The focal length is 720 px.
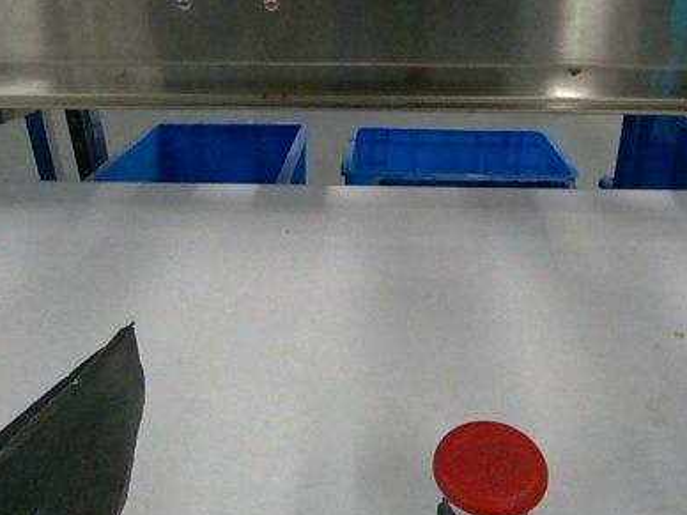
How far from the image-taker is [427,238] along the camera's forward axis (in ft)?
1.64

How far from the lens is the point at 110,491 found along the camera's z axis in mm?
93

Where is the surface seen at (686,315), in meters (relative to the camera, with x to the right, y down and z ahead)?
(0.206, 0.035, 0.426)

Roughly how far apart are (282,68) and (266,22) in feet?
0.11

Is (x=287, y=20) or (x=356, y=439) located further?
(x=287, y=20)

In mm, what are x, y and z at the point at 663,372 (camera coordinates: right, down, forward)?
(173, 63, 386)

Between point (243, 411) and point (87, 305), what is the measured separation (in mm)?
141

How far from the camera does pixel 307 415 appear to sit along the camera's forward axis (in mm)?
363

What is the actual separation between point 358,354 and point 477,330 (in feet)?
0.24

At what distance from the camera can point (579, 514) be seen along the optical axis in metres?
0.31

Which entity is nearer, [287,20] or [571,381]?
[571,381]

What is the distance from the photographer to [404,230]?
1.669 ft

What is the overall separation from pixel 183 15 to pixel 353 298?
0.701 ft

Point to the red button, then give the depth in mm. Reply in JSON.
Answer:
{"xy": [489, 512], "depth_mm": 230}

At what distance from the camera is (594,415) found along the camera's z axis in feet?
1.18

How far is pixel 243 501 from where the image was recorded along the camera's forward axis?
32.1 cm

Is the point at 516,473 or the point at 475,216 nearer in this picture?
the point at 516,473

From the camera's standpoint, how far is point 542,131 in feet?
4.71
